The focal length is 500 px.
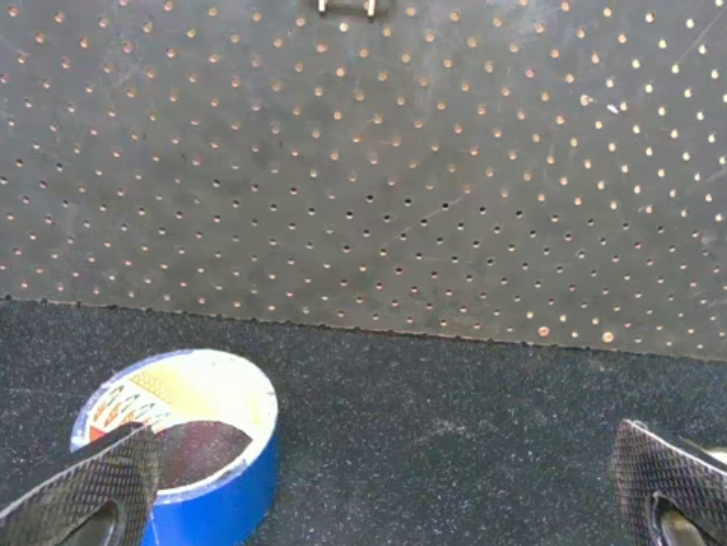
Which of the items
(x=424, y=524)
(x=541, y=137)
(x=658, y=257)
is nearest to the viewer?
(x=424, y=524)

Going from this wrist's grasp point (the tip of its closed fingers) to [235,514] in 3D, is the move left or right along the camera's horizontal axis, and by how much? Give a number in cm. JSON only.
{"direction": "left", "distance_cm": 6.2}

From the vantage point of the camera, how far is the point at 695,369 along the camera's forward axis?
0.372 metres

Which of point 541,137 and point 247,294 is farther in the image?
point 247,294

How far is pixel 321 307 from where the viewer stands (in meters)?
0.375

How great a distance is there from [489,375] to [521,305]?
5.8 cm

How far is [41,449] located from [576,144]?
36.0 cm

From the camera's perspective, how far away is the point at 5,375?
0.316m

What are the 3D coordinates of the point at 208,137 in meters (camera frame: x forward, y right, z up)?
(0.326, -0.100, 0.088)

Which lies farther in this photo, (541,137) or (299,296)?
(299,296)

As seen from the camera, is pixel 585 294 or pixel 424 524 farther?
pixel 585 294

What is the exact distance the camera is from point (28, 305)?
0.380m

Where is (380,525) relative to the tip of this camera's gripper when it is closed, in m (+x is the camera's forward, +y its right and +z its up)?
(0.146, 0.004, -0.094)

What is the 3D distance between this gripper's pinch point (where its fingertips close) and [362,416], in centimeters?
21.6

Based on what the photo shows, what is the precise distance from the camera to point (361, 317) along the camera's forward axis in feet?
1.237

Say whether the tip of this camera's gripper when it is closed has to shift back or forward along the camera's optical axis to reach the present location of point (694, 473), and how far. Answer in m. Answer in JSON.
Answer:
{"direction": "back", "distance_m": 0.026}

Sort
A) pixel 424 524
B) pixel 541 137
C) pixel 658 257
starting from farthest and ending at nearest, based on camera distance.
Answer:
pixel 658 257
pixel 541 137
pixel 424 524

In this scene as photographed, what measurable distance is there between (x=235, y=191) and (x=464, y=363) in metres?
0.201

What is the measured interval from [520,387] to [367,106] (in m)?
0.215

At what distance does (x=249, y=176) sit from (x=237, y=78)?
0.202 feet

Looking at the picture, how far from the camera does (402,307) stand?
14.61 inches

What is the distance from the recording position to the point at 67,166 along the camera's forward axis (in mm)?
340

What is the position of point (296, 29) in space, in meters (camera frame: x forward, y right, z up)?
(0.296, -0.040, 0.144)

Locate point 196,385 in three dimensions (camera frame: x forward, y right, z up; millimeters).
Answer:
(278, -92, -63)

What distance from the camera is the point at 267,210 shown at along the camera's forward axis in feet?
1.133

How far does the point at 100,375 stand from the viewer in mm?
322
